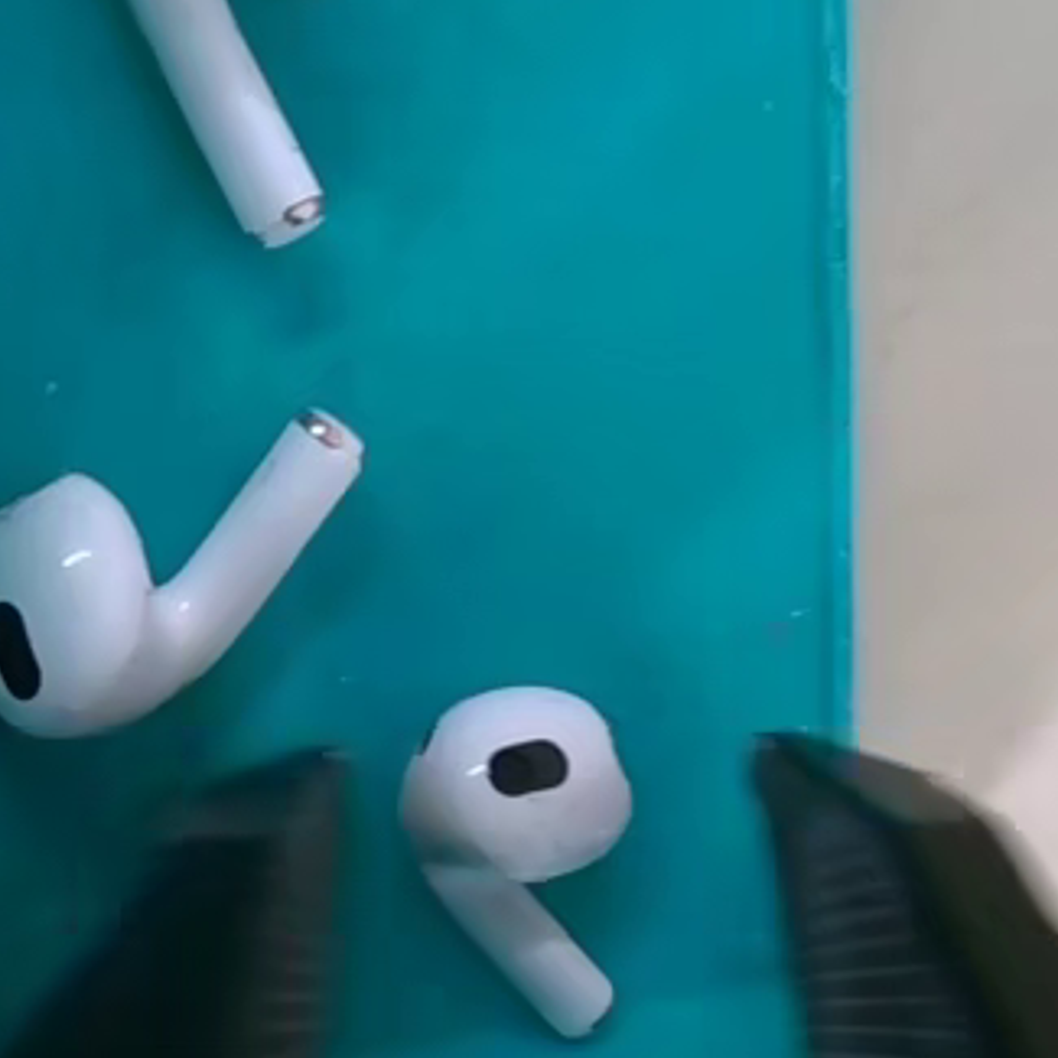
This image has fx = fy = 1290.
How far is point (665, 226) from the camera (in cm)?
10.2
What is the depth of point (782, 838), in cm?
9.0
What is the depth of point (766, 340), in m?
0.11
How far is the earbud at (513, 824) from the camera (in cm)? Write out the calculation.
Physical size ≈ 2.3 cm
Edges: (499, 967), (528, 688)
Apparent size = √((528 - 499)² + (967 - 688)²) = 281 px
Depth = focal length × physical size / apparent size = 1290 × 2.3 / 281 = 10.6 cm
